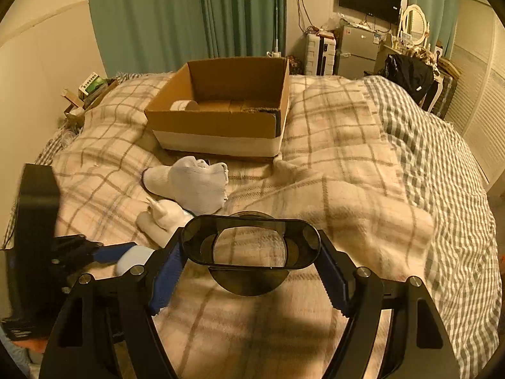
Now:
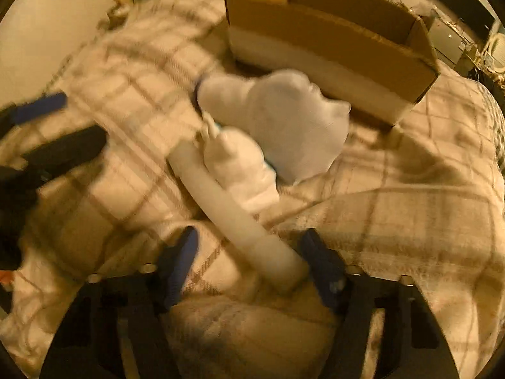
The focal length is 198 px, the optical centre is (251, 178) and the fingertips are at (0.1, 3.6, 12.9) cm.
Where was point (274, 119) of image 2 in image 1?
[181, 186]
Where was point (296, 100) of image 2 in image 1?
[187, 173]
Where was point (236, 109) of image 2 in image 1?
[163, 186]
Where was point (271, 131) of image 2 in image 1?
[182, 193]
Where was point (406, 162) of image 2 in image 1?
[278, 180]
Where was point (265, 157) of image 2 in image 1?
[184, 209]
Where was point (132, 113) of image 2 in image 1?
[111, 199]
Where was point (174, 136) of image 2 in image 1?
[137, 209]
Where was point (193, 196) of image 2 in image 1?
[154, 240]
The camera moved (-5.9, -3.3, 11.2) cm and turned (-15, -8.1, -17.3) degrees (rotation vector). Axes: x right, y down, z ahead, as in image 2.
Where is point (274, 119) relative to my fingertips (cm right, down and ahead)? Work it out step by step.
Match in image 1: (181, 186)
Lens distortion: too large to triangulate
Estimated depth: about 12.7 cm
Right of the camera: about 1.6 cm
Down from the camera: about -4.0 cm
From the fingertips = (right, down, depth) - fingertips = (1.6, -4.0, 12.7) - (0.1, 3.6, 12.9) = (1.5, -7.6, -0.2) cm
Between the fingers? no
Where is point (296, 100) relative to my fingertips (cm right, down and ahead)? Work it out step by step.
Match in image 1: (187, 173)
Lens distortion: too large to triangulate
Estimated depth: about 11.8 cm
Right of the camera: about 2.9 cm
Down from the camera: about -5.0 cm
From the fingertips = (right, down, depth) - fingertips = (2.9, -5.0, 11.8) - (0.1, 3.6, 12.9) = (2.8, -8.6, -1.1) cm
Between the fingers? no
